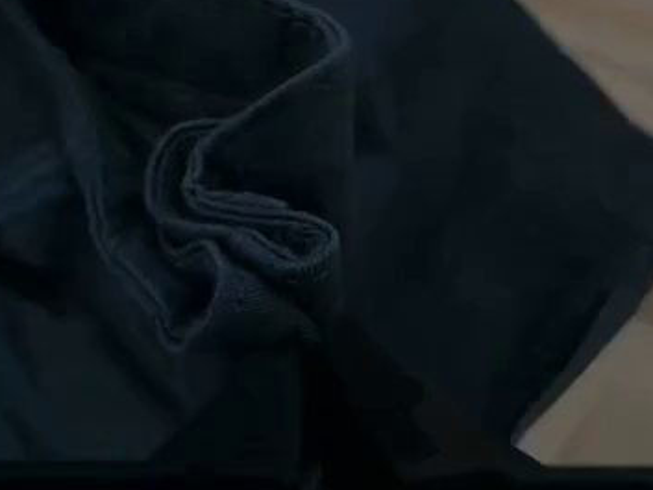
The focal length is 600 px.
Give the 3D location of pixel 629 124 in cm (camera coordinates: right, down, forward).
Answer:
(12.6, -5.1, 26.8)

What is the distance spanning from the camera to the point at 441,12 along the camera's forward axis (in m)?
0.29

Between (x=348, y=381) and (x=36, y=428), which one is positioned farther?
(x=36, y=428)

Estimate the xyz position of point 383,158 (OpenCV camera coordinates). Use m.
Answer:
(0.025, -0.040, 0.280)

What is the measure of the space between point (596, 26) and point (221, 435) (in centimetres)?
27.6

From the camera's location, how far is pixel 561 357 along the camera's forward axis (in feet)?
0.83

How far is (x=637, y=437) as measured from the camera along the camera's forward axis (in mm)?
244

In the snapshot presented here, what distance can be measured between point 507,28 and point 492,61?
0.055ft

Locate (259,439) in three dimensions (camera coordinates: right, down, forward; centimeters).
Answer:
(-0.7, 2.0, 6.2)

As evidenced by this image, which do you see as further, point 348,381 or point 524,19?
point 524,19

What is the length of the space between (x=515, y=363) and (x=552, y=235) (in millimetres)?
56

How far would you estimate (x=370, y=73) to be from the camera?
289 mm

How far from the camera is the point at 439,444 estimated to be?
0.06 m

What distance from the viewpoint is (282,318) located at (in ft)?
0.32

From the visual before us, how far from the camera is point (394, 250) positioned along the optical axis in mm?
273

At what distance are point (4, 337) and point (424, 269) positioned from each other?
0.20 m

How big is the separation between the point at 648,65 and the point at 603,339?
118 mm

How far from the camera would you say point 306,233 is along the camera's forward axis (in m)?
0.10

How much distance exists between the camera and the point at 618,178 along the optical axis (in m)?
0.27

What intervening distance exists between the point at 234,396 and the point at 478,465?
0.094ft
